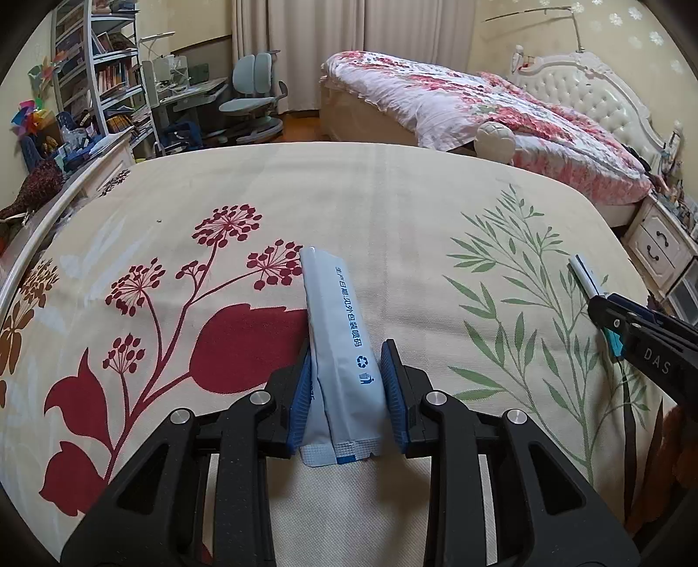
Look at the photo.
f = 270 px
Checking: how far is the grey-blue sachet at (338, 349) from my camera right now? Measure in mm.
101 millimeters
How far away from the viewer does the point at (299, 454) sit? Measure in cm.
9.3 centimeters
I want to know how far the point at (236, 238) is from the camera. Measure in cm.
17.8 centimeters
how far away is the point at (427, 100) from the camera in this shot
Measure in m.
0.556 meters
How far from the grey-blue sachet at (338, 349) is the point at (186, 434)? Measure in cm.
6.3 centimeters
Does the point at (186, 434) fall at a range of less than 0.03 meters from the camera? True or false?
false
